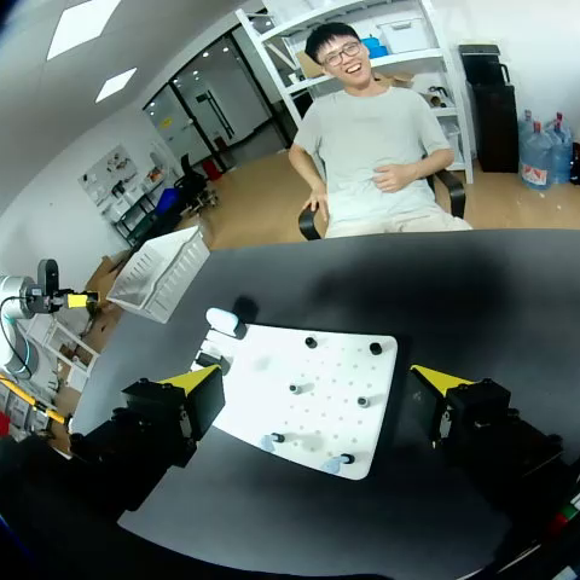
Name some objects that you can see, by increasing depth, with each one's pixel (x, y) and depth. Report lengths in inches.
white pegboard: [317, 400], 10.1 in
white storage box: [155, 279], 25.7 in
black office chair: [192, 184], 121.9 in

